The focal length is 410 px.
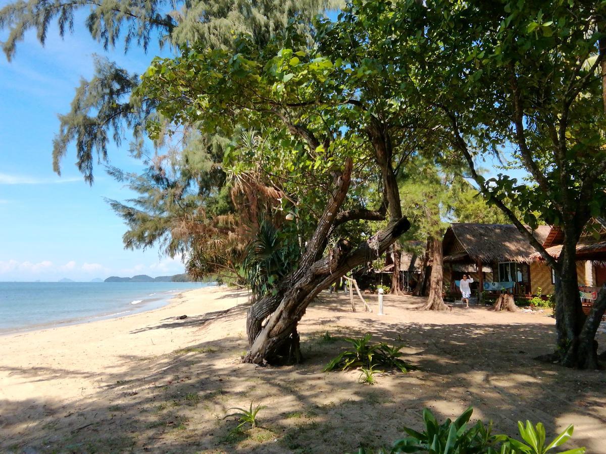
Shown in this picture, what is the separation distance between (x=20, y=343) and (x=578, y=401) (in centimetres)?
1535

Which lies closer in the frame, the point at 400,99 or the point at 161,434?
the point at 161,434

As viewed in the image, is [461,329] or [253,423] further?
[461,329]

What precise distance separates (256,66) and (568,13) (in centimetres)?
362

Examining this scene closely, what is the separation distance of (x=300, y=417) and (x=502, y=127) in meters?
5.79

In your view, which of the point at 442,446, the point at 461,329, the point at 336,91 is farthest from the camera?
the point at 461,329

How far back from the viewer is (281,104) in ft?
18.5

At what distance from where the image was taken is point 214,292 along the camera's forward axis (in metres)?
50.8

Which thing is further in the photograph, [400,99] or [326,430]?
[400,99]

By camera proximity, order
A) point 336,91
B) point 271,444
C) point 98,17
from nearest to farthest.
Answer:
point 271,444, point 336,91, point 98,17

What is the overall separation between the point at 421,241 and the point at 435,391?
1834 cm

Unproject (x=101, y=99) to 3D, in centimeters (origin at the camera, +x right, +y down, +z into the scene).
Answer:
(-678, -430, 1371)

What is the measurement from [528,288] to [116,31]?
20.8 metres

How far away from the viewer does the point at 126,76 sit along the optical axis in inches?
544

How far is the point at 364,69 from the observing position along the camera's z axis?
437cm

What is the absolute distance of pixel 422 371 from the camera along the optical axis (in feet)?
18.4

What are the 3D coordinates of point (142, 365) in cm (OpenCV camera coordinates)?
(-314, 271, 796)

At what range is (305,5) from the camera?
12602mm

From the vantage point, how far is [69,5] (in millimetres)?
12805

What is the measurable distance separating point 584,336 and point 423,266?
655 inches

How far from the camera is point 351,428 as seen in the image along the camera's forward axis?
3715mm

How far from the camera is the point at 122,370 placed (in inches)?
304

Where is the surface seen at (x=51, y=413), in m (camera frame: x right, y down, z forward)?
(-3.21, 2.39, 5.20)
